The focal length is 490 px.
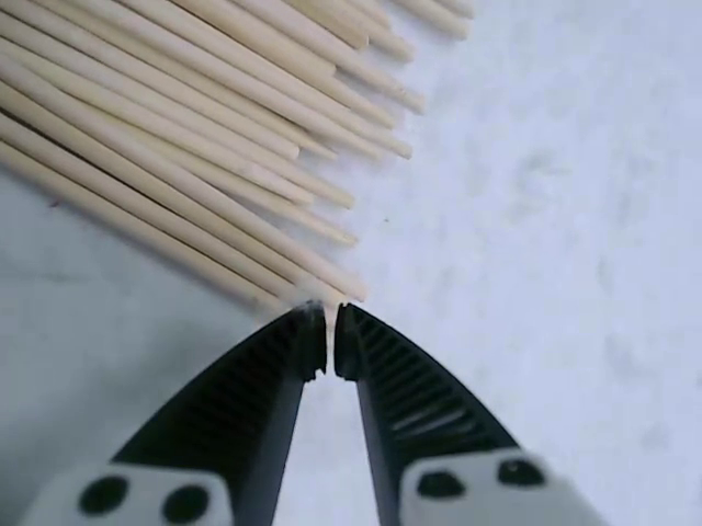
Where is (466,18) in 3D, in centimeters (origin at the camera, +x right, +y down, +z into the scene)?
(3.8, -9.4, 18.9)

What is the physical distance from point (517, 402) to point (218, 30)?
0.526ft

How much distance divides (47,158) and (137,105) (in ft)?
0.09

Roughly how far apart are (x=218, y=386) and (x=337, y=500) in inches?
2.97

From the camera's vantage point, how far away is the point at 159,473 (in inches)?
3.12

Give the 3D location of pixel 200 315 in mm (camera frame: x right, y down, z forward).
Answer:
(-50, 16, 150)

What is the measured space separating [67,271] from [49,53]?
0.06 meters

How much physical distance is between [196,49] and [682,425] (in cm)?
22.9

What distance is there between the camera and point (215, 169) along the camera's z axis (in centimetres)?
15.4

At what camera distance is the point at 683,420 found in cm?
20.1

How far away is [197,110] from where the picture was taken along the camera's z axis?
0.15m

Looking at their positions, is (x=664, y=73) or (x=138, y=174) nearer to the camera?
(x=138, y=174)

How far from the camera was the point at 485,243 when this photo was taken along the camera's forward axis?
18.2 centimetres

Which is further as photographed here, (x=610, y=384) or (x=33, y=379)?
(x=610, y=384)

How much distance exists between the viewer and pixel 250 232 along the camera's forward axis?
0.15 m

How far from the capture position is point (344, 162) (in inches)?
6.68

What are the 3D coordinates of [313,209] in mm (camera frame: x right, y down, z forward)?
(-18, -18, 164)

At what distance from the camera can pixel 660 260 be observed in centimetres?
20.3

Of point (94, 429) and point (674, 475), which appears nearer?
point (94, 429)

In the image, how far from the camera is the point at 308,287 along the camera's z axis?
0.16 m

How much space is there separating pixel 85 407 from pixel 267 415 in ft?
0.24
